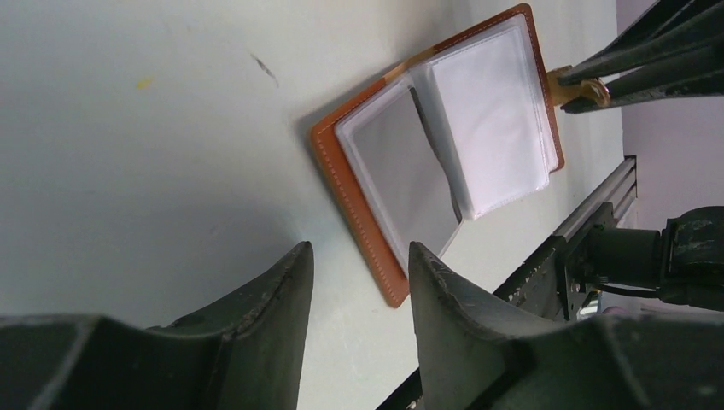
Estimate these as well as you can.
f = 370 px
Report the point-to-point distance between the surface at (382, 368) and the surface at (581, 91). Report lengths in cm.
17.6
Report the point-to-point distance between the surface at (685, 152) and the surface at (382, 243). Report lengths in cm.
65.4
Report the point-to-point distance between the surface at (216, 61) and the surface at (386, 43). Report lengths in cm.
9.3
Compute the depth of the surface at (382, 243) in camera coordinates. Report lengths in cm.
17.9
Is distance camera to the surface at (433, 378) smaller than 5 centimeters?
No.
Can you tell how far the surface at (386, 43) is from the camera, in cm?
18.7
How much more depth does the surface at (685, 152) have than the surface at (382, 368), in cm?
39.3
